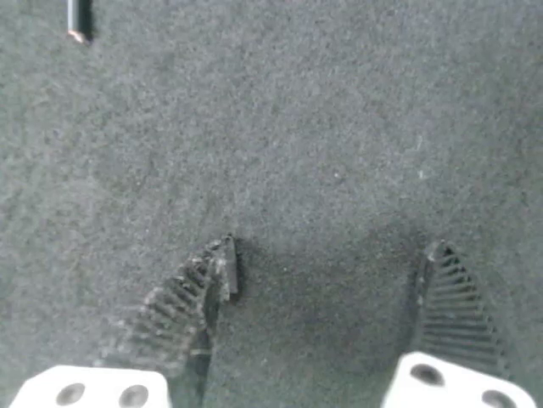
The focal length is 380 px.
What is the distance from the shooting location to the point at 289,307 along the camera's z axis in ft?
0.425

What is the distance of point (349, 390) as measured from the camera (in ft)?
0.442

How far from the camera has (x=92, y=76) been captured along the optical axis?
11.3cm

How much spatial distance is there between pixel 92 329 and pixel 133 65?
0.085 metres

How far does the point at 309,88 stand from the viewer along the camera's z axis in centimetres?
11.6

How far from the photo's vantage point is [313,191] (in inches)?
4.79

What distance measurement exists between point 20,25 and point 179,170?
0.060 metres

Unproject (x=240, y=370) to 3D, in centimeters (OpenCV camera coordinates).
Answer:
(-0.9, 5.8, 13.2)

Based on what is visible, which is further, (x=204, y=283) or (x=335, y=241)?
(x=335, y=241)

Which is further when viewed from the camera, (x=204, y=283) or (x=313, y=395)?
(x=313, y=395)

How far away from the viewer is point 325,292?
0.129 meters

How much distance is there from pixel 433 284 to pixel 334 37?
0.076m

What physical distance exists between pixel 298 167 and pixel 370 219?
3.0cm

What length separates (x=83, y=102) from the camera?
0.114 m

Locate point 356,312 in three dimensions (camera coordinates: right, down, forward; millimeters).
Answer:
(30, 38, 130)

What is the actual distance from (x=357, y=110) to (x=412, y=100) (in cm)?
1.7

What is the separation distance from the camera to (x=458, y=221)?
0.416 feet

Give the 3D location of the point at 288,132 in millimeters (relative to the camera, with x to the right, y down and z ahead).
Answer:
(6, -21, 118)

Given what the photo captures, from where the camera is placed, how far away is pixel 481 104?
0.388 feet

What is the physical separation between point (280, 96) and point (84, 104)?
5.8 cm
